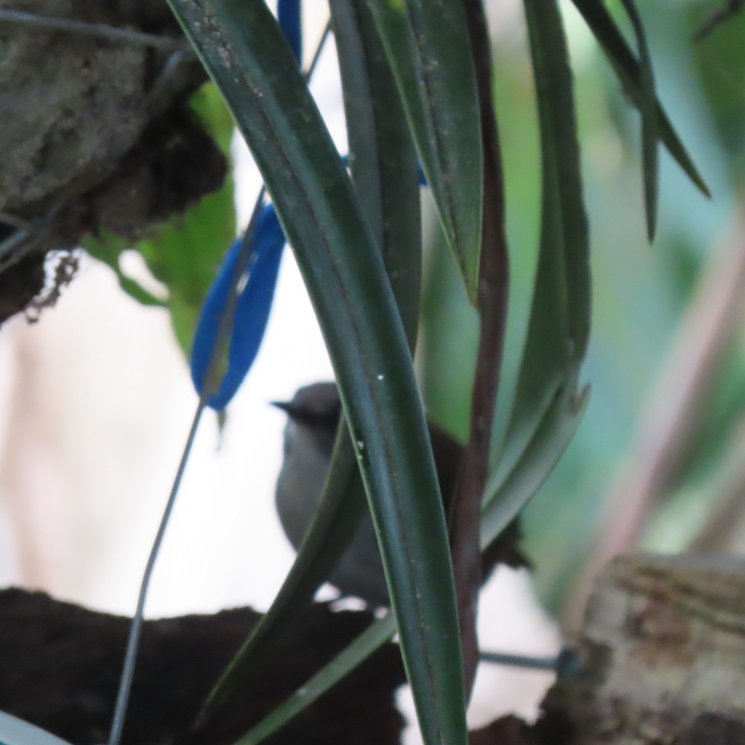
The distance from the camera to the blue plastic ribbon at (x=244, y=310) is 0.365 m.
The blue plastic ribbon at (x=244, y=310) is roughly 0.018 m across.
